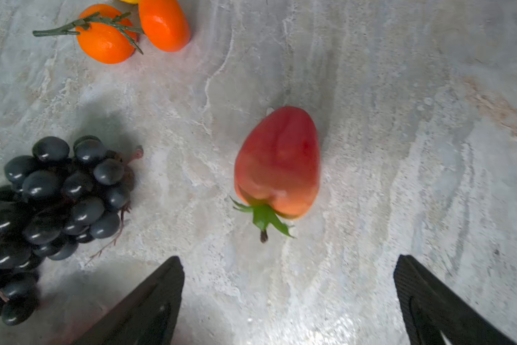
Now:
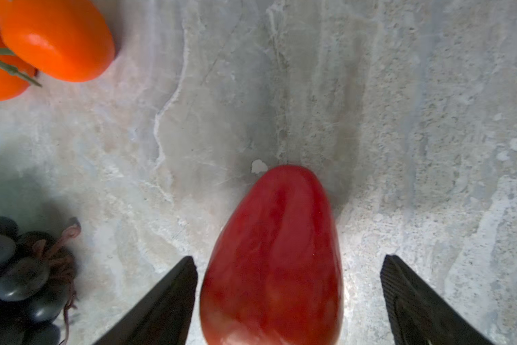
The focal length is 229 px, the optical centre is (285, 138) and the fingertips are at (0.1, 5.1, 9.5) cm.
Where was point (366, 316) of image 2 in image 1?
[338, 217]
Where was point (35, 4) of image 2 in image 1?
[164, 3]
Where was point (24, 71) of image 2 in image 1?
[137, 43]
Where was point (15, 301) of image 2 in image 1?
[103, 184]
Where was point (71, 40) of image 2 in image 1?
[175, 24]
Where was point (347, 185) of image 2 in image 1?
[326, 124]
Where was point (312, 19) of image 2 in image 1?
[308, 27]
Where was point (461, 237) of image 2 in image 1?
[398, 159]
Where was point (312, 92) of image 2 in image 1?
[306, 67]
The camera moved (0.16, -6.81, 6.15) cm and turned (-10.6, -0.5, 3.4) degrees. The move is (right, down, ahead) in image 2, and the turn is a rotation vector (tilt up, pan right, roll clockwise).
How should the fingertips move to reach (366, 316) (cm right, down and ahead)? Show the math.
Same point in image 1: (338, 217)
Lens distortion: small
Without the rotation = (338, 217) rotated by (10.6, 0.5, -3.4) degrees = (341, 169)
Shift in y = 169 - 316 = -147 px
Pixels from centre = 169 - 138 = 31 px
Depth = (focal length × move down - pixels from centre × move ahead) / shift = (229 × (-6.81) - 31 × 6.15) / (-147) = (-1559.49 - 190.65) / (-147) = -1750.14 / (-147) = 11.9 cm
Right of the camera ≈ 4.2 cm
Down from the camera ≈ 8.6 cm
Offset = (right, down, depth) - fingertips = (4.2, 8.6, 11.9) - (0.1, 5.1, 9.5) = (4.1, 3.5, 2.4) cm
Between the fingers? no
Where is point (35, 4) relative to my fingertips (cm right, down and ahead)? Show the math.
Same point in image 1: (164, 3)
Lens distortion: small
Without the rotation = (164, 3) rotated by (10.6, 0.5, -3.4) degrees = (140, -52)
Shift in x = 140 - 35 = 105 px
Pixels from centre = 140 - 285 = -145 px
Depth = (focal length × move right - pixels from centre × move ahead) / shift = (229 × 0.16 - (-145) × 6.15) / 105 = (36.64 - (-891.75)) / 105 = 928.39 / 105 = 8.8 cm
Right of the camera ≈ -9.6 cm
Down from the camera ≈ -4.8 cm
Offset = (right, down, depth) - fingertips = (-9.6, -4.8, 8.8) - (0.1, 5.1, 9.5) = (-9.7, -9.9, -0.7) cm
Between the fingers? no
